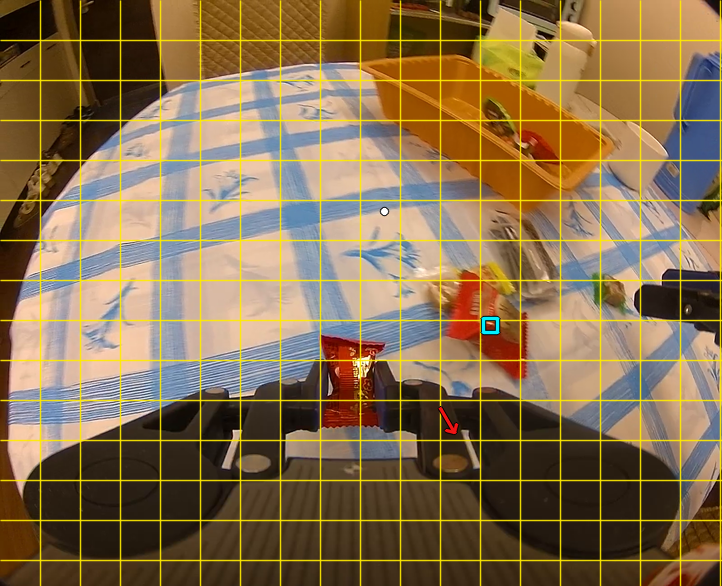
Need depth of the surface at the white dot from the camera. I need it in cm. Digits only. 28.6
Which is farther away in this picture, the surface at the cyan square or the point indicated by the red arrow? surface at the cyan square
